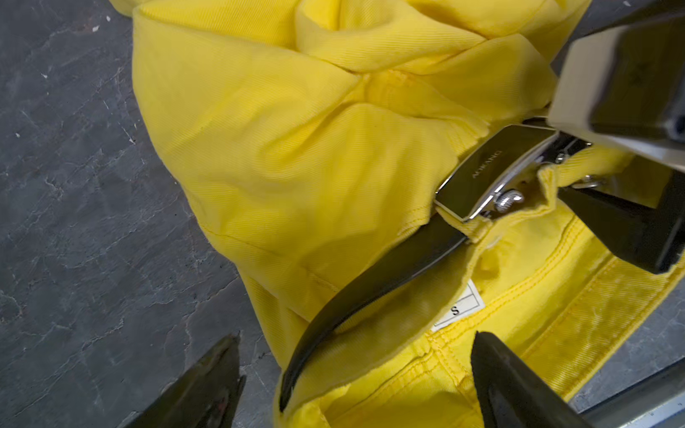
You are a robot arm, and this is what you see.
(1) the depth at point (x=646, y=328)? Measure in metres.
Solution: The distance between the lens and point (x=646, y=328) is 0.204 m.
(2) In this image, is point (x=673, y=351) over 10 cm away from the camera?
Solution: yes
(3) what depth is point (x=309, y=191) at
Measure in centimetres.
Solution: The z-distance from the camera to point (x=309, y=191) is 17.2 cm.
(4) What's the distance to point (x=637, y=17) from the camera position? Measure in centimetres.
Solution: From the viewpoint of this photo, point (x=637, y=17) is 7.3 cm away.
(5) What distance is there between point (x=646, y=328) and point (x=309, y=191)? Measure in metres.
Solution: The distance separating point (x=646, y=328) and point (x=309, y=191) is roughly 0.269 m.
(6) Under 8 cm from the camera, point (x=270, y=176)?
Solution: no
